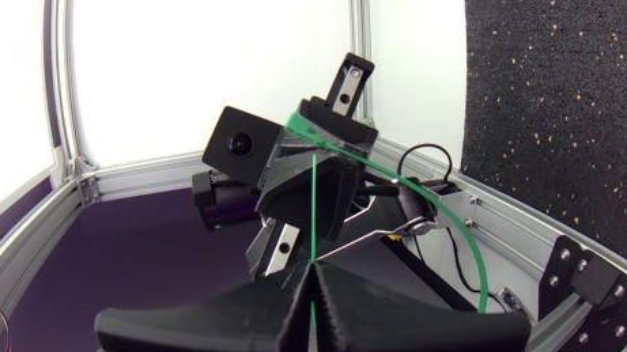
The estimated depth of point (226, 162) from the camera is 20.1 centimetres.
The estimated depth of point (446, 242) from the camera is 55.6 centimetres.
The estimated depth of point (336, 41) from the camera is 73.8 centimetres.
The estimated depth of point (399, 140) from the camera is 68.0 centimetres.
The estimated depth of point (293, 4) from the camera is 67.8 centimetres.
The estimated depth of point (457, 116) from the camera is 48.4 centimetres.
